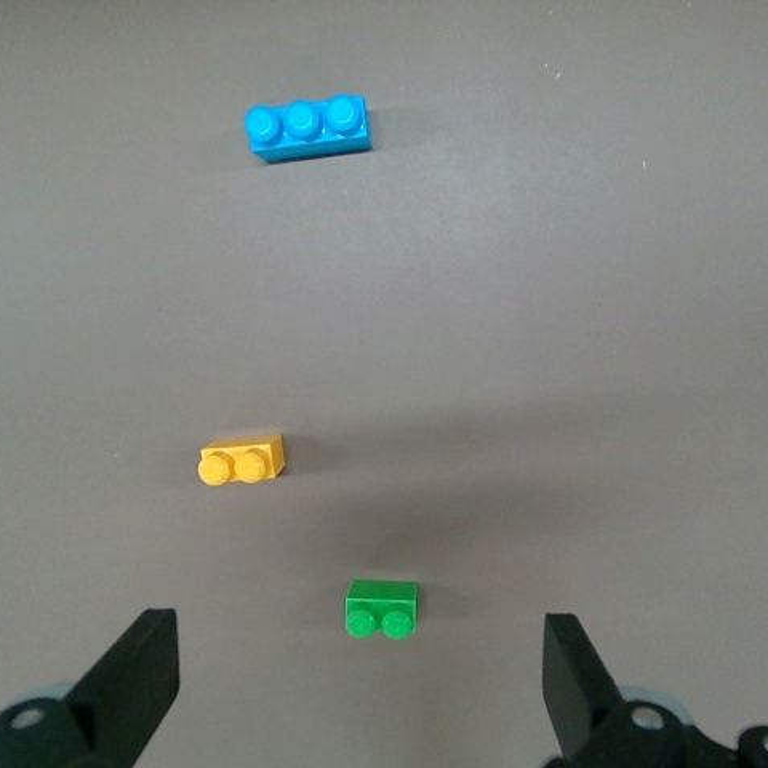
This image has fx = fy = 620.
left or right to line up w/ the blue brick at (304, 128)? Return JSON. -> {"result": "left"}
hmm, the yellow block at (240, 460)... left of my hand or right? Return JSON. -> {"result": "left"}
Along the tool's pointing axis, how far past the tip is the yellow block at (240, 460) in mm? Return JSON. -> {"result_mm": 356}
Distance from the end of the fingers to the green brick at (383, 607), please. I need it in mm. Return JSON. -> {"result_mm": 403}
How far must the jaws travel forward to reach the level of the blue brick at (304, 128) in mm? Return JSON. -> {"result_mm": 335}
